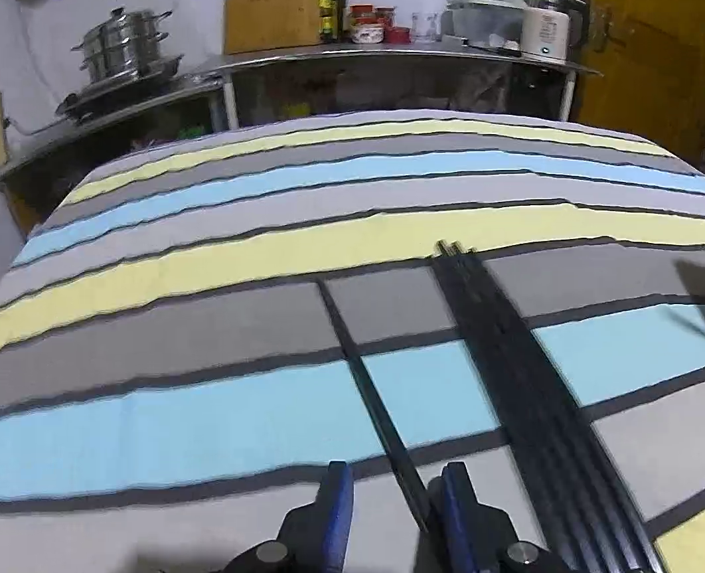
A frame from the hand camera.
Estimate how far from the lens the steel counter at (390, 48) is.
101.5 cm.

How far off is the single black chopstick at (377, 398) from whoever took this picture?
14.2 cm.

Need depth of the surface at (480, 423) from the camera.
13.1 cm.

Depth of the striped cloth at (151, 424) from the viewer?
13.8 cm.

Which object, the surface at (342, 44) or the surface at (249, 171), has more distance to the camera?
The surface at (342, 44).

Of the surface at (549, 216) and the surface at (198, 187), which one is farther from the camera?
The surface at (198, 187).

I'd like the distance from the camera to the surface at (354, 356).
15.8 cm.

